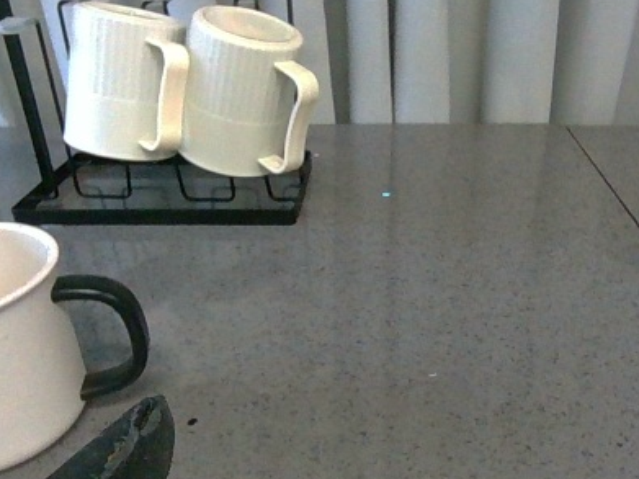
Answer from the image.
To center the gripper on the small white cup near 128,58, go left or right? left
